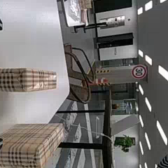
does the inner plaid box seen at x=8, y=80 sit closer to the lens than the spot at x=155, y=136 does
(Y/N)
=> Y.
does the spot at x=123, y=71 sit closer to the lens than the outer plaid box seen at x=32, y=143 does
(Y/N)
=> N.
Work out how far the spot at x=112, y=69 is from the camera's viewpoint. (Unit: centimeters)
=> 824.4 cm.
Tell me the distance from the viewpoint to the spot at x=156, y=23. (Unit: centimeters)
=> 583.4 cm.
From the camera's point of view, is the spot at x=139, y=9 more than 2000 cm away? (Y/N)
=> N.
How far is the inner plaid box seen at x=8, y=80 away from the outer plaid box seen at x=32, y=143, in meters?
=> 0.097 m.
